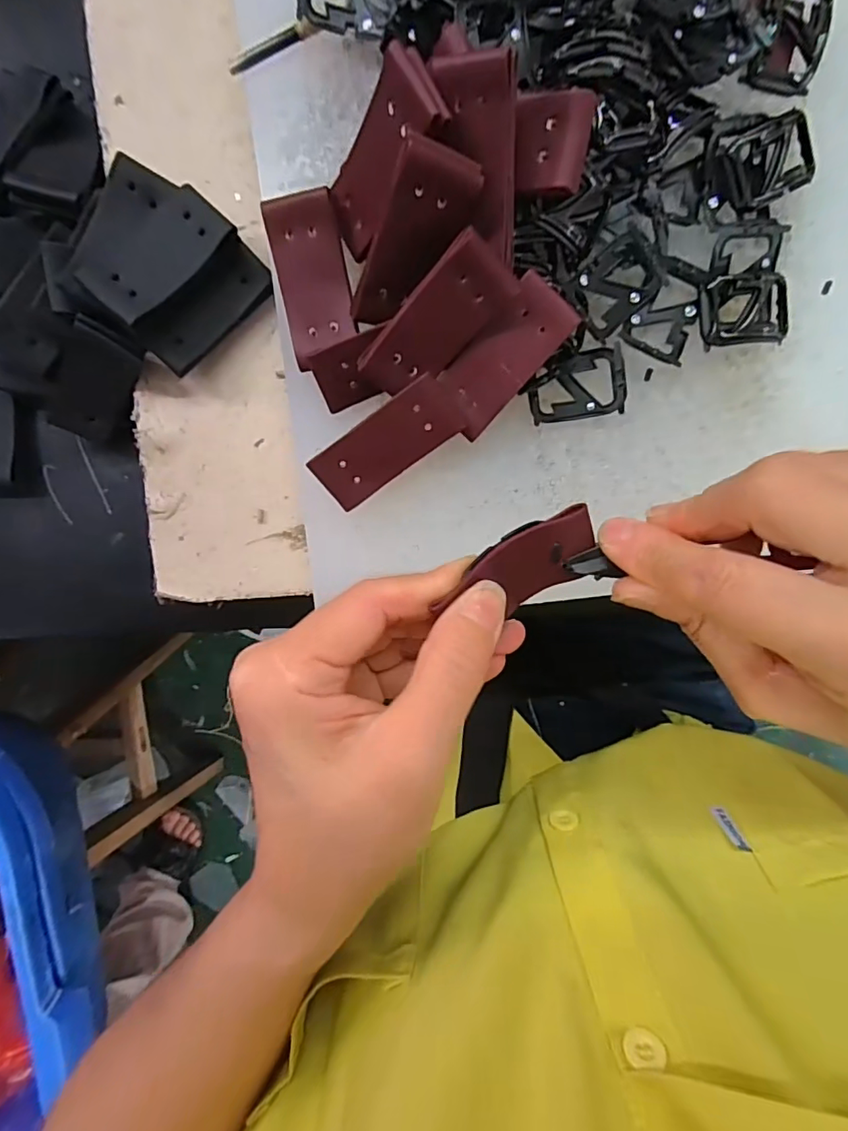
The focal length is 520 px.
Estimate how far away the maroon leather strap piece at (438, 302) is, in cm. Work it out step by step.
Edge pixels: (495, 255), (381, 391)
Actual span ≈ 6.8 cm
Span in the image = √((495 - 381)² + (391 - 255)²) = 177 px
Distance = focal length × actual span / span in the image = 520 × 6.8 / 177 = 20.0 cm
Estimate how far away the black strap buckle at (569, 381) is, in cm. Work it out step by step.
Edge pixels: (526, 393), (626, 378)
Actual span ≈ 4.3 cm
Span in the image = √((626 - 526)² + (393 - 378)²) = 101 px
Distance = focal length × actual span / span in the image = 520 × 4.3 / 101 = 22.1 cm
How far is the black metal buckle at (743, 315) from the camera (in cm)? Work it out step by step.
Edge pixels: (698, 309), (788, 309)
Actual span ≈ 3.8 cm
Span in the image = 788 - 698 = 90 px
Distance = focal length × actual span / span in the image = 520 × 3.8 / 90 = 22.0 cm
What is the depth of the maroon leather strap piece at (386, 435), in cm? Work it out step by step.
Edge pixels: (323, 486), (452, 395)
Actual span ≈ 6.5 cm
Span in the image = √((452 - 323)² + (486 - 395)²) = 158 px
Distance = focal length × actual span / span in the image = 520 × 6.5 / 158 = 21.4 cm
